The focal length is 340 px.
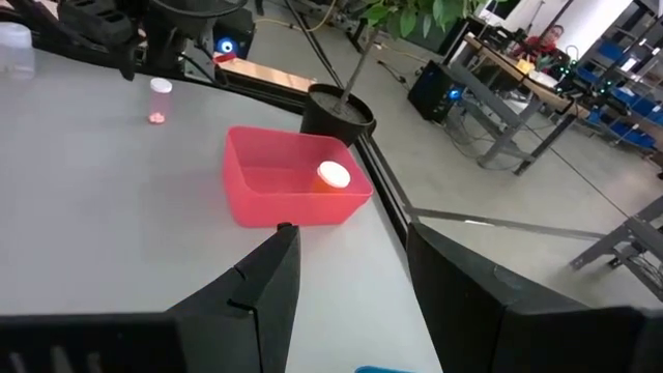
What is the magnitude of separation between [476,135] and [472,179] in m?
0.888

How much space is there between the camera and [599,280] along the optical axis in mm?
2443

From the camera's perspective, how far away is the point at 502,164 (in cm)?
337.0

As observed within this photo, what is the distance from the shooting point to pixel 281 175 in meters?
0.497

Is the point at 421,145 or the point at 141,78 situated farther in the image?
the point at 421,145

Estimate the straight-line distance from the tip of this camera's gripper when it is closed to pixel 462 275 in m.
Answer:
0.042

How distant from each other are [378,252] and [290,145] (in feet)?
0.640

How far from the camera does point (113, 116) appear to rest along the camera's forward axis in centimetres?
44.7

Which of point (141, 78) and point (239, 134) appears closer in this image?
point (239, 134)

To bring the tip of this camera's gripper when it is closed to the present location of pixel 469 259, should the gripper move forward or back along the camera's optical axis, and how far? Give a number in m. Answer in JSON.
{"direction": "back", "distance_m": 0.031}

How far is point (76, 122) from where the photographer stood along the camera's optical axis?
0.413 meters

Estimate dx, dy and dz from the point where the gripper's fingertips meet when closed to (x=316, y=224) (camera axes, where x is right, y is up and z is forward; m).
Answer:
(-0.029, -0.036, 0.343)

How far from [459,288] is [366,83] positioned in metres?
3.672

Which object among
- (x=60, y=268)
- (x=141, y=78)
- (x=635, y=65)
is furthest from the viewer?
(x=635, y=65)

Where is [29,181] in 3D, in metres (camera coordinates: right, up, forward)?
(-0.302, 0.002, 0.333)

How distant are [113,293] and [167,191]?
0.448 feet

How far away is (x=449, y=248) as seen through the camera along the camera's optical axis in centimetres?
8.4

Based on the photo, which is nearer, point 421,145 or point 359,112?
point 359,112

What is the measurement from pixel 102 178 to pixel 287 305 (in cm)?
37.7

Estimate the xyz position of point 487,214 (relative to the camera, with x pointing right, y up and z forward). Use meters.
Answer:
(1.172, -0.235, 2.498)

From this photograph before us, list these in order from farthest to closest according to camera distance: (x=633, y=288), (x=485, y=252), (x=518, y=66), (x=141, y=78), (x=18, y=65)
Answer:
(x=518, y=66) > (x=633, y=288) > (x=485, y=252) > (x=141, y=78) > (x=18, y=65)

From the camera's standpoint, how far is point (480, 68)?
3.475 meters

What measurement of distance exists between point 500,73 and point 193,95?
136.71 inches

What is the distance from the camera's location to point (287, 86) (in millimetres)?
706

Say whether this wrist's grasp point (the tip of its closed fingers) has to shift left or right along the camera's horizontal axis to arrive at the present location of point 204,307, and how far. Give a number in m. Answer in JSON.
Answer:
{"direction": "left", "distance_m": 0.033}

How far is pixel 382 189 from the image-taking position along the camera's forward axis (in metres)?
0.573

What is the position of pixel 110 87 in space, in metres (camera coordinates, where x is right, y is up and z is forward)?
(-0.323, 0.141, 0.488)
